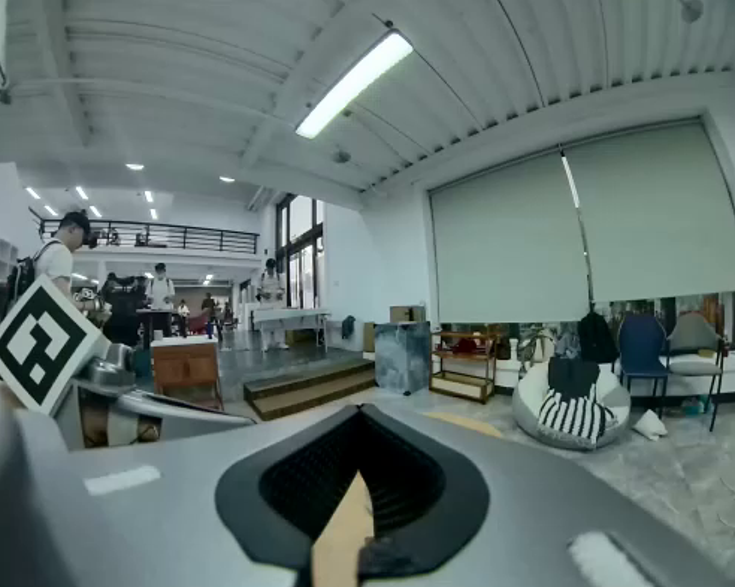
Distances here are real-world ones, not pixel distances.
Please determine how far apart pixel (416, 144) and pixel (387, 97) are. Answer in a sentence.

Measured in 3D, the distance from pixel (416, 144) to pixel (387, 97) is 2.6 ft.

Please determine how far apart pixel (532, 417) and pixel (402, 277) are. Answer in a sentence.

Measured in 3D, the distance from pixel (532, 417) to pixel (402, 277) is 7.2 ft.

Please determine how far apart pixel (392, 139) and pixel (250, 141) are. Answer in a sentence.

Measured in 3D, the distance from pixel (392, 139) to pixel (250, 141) is 5.1 ft.

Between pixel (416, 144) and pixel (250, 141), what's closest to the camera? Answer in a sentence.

Checking pixel (416, 144) against pixel (250, 141), the one with less depth is pixel (250, 141).

